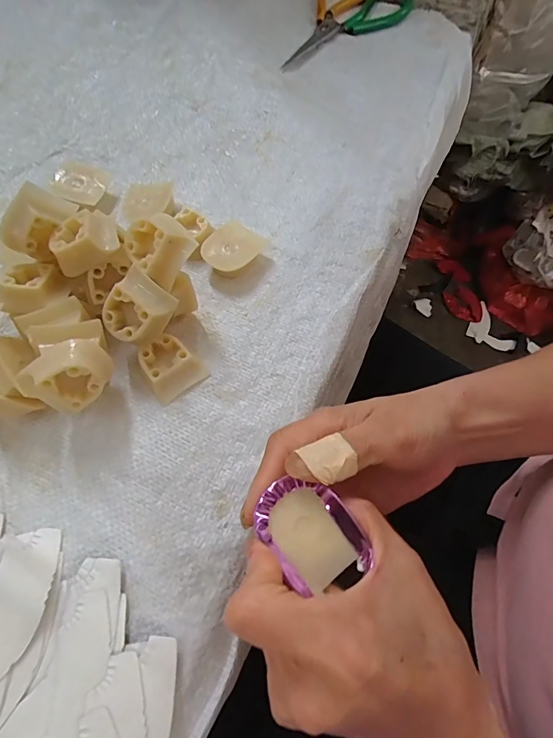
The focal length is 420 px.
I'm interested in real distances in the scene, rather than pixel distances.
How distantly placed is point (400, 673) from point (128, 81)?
1.710 feet

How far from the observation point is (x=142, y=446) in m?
0.27

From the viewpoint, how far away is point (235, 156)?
37.5 cm

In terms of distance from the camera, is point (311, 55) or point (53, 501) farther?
point (311, 55)

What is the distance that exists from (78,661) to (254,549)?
0.399 feet

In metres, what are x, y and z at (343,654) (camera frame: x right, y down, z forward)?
(0.022, 0.095, 0.140)

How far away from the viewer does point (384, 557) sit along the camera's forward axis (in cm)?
17.9

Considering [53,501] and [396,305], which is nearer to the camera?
[53,501]

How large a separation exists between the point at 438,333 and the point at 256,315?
930 mm

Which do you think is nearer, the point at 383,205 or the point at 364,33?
the point at 383,205

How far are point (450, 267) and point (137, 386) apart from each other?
3.640ft

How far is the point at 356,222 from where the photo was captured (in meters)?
0.34

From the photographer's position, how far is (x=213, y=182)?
14.25 inches

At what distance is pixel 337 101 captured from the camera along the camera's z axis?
403 mm

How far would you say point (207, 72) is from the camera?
422 mm

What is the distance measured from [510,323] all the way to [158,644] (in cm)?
117.5

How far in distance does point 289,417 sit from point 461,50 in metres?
0.43

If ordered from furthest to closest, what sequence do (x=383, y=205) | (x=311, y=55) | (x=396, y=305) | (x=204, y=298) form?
(x=396, y=305) > (x=311, y=55) > (x=383, y=205) > (x=204, y=298)

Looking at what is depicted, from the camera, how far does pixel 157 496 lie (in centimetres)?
25.3

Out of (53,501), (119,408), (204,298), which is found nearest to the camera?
(53,501)

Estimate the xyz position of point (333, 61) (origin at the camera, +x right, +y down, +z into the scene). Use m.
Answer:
(0.058, -0.314, 0.427)

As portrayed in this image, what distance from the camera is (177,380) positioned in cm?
27.7

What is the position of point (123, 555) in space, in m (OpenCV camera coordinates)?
(-0.087, 0.106, 0.239)
